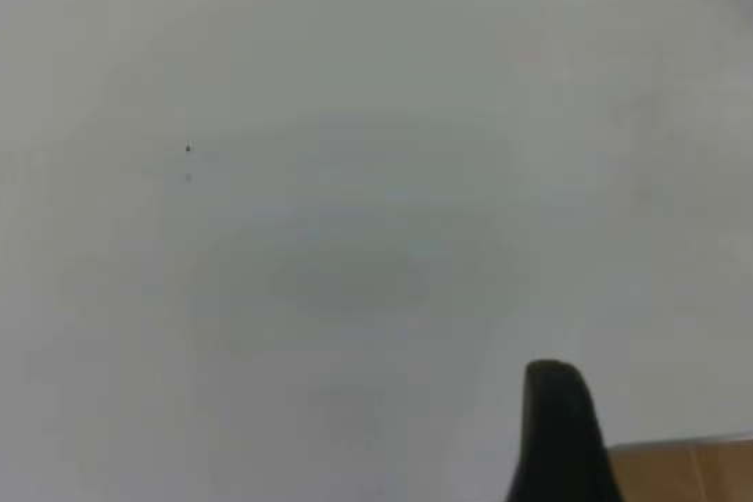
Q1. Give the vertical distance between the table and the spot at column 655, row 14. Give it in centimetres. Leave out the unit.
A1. 0.0

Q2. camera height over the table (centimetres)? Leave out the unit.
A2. 47.7

